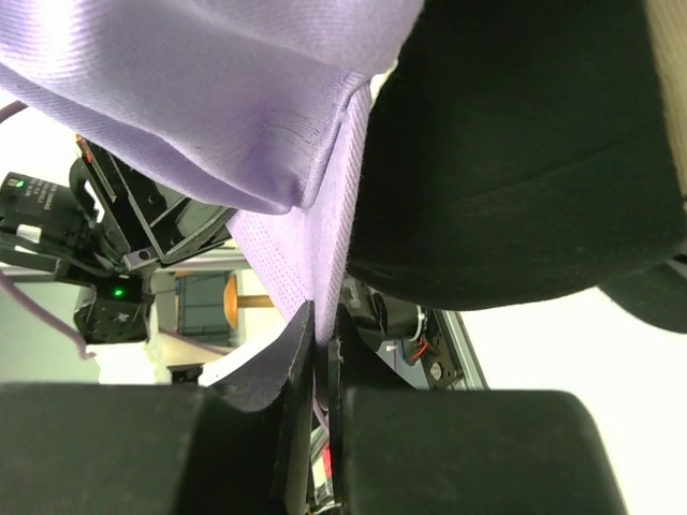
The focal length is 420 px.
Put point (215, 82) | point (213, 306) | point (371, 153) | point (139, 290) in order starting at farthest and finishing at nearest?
point (213, 306) → point (139, 290) → point (371, 153) → point (215, 82)

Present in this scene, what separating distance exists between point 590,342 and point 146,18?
327 millimetres

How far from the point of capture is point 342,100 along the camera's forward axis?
0.338 feet

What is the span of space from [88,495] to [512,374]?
403mm

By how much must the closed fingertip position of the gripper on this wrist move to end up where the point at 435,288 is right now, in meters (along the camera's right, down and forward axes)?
(0.041, -0.007, 0.013)

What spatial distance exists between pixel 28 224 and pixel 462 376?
41.3 cm

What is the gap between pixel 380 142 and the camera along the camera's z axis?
0.14m

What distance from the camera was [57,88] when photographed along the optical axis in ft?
0.31

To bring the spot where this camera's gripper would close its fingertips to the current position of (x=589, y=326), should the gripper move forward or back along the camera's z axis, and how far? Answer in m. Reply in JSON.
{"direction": "forward", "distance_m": 0.154}

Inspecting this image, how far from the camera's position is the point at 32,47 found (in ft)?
0.29

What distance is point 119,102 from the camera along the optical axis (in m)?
0.10

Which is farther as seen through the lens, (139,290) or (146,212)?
(139,290)

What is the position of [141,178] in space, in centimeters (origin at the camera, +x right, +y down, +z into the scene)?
(-12.7, -5.3, 26.1)

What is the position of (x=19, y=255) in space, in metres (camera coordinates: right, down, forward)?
(-0.249, -0.006, 0.319)

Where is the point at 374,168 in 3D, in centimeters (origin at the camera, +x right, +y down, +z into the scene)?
(1.0, -3.2, 14.2)

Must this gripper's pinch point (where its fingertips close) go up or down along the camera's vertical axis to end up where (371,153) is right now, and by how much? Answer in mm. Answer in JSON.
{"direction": "up", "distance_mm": 53}

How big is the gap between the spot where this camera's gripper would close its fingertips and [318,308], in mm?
35

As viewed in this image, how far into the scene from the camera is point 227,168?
0.428ft

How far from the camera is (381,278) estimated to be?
0.545 feet

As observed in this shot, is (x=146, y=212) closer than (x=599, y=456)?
No

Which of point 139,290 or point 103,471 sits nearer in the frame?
point 103,471

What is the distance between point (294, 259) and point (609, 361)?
24.0cm

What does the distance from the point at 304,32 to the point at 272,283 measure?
0.430 feet

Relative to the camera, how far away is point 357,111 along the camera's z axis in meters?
0.10

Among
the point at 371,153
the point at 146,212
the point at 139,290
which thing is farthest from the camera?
the point at 139,290

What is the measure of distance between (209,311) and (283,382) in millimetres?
2633

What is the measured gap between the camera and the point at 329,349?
0.331ft
